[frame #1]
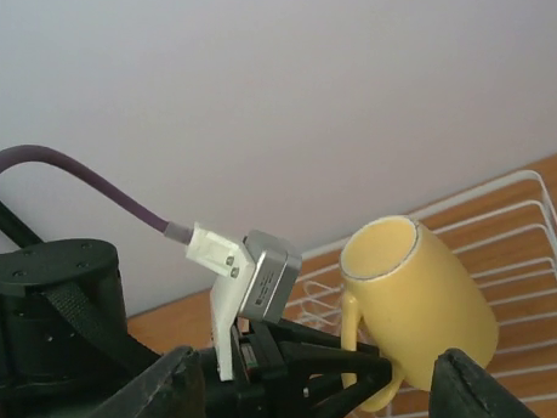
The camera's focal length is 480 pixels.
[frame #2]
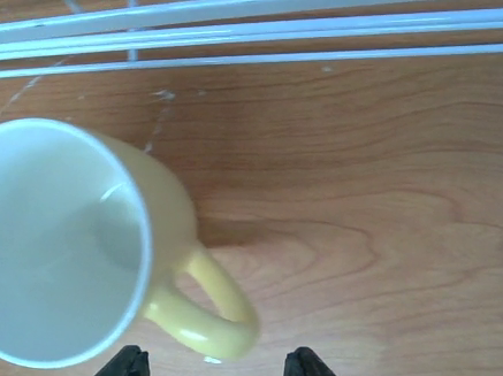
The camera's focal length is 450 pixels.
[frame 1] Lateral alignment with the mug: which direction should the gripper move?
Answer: right
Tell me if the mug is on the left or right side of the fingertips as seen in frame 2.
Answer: left
